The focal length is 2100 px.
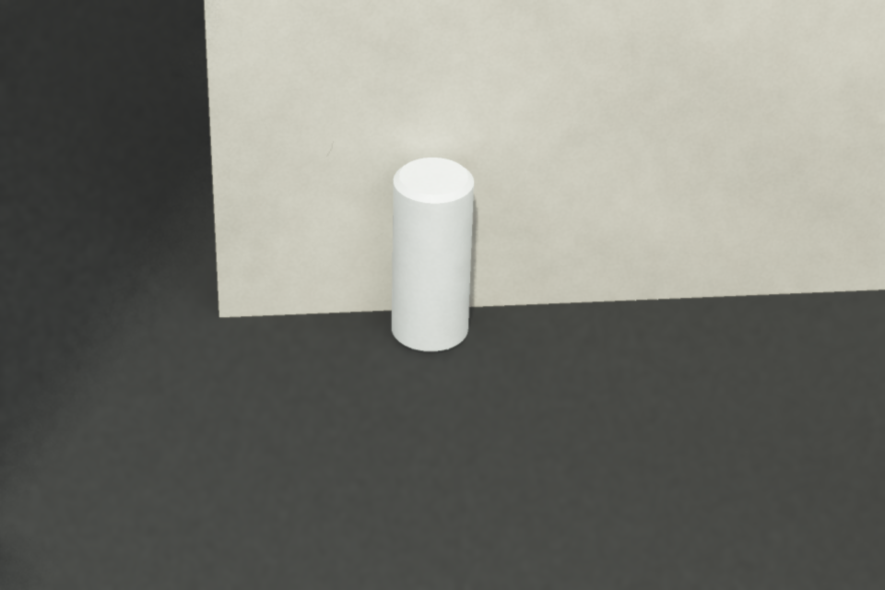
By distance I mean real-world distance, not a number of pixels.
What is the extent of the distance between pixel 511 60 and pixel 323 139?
1.81 inches

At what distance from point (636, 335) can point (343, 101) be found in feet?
0.30

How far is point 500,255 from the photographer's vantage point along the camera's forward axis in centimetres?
49.7

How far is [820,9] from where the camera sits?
1.532ft

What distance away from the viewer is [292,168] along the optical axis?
477mm

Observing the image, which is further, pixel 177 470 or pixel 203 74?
pixel 203 74

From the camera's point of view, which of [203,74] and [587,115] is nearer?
[587,115]

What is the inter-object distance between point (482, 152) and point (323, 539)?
100mm

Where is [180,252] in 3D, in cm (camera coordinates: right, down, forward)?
(-6.5, -1.1, 52.1)

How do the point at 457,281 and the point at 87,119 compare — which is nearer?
the point at 457,281

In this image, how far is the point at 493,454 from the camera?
461 millimetres

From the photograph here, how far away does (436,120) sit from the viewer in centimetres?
47.3

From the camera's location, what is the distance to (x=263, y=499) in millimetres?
447

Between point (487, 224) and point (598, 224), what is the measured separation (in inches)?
1.05

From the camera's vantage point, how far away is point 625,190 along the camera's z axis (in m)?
0.49

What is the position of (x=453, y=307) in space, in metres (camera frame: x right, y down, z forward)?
(0.002, 0.003, 0.483)

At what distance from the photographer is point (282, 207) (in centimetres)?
48.3
